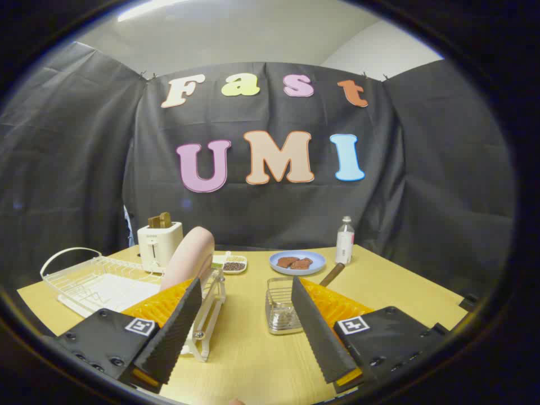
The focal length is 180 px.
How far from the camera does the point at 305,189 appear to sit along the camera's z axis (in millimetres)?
1008

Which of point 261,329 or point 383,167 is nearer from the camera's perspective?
point 261,329

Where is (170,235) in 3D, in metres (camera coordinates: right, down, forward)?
(-0.317, 0.121, 0.516)

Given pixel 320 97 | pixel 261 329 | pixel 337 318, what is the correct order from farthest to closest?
pixel 320 97, pixel 261 329, pixel 337 318

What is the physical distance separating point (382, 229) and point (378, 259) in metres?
0.378

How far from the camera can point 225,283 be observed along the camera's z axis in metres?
0.496

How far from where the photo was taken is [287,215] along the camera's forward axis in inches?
39.61

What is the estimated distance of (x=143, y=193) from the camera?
862 millimetres

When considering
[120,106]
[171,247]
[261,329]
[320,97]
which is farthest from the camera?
[320,97]

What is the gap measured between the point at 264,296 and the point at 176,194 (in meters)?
0.797

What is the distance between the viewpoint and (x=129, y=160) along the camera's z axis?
837 mm

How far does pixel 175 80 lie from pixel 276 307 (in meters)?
1.536

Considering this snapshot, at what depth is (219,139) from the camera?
96.3 cm

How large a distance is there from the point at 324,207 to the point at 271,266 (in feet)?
1.718

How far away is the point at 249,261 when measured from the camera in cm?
70.6

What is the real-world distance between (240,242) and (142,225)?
0.589m

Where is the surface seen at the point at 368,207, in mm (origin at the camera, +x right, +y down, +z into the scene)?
(596, 30, 995)

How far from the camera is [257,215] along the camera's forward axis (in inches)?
39.36

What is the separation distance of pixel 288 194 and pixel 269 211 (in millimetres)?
149

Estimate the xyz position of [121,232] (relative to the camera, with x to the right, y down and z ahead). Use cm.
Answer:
(-82.2, 18.5, 76.5)

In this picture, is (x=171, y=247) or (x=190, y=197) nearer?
(x=171, y=247)

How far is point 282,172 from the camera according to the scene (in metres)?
0.997

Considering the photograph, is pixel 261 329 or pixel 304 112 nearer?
pixel 261 329
